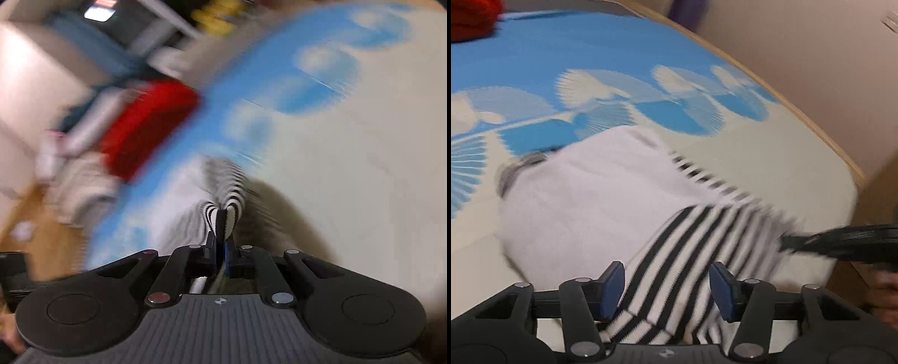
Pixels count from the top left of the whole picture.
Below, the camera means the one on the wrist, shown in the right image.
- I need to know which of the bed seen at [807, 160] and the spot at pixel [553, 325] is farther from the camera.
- the bed seen at [807, 160]
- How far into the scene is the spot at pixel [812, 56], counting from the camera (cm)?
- 113.9 cm
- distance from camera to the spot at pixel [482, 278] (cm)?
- 21.5 cm
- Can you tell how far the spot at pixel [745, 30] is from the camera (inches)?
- 50.4 in
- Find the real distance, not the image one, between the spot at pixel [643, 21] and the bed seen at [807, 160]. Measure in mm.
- 964 mm
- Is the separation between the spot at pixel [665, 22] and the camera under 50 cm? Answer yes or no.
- no
